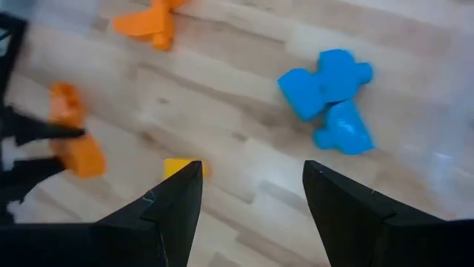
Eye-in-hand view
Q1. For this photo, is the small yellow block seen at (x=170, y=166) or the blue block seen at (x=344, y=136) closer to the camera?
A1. The blue block.

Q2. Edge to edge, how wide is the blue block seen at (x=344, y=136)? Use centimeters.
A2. 5.7 cm.

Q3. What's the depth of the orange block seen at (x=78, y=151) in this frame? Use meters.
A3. 0.296 m.

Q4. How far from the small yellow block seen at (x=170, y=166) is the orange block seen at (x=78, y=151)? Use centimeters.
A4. 11.8 cm.

